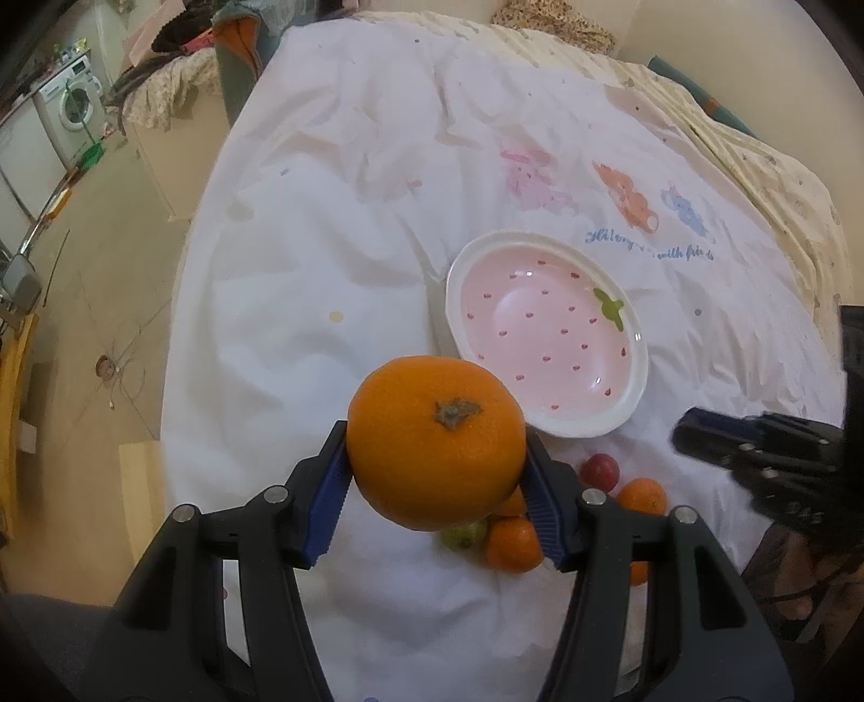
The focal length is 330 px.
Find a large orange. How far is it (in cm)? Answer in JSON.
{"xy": [436, 430], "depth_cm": 8.5}
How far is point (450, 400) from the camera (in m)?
0.090
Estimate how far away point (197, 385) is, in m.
0.211
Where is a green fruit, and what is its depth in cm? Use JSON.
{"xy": [466, 537], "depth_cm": 17.4}
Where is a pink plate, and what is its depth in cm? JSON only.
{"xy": [535, 313], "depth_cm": 29.1}
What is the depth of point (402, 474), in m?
0.083
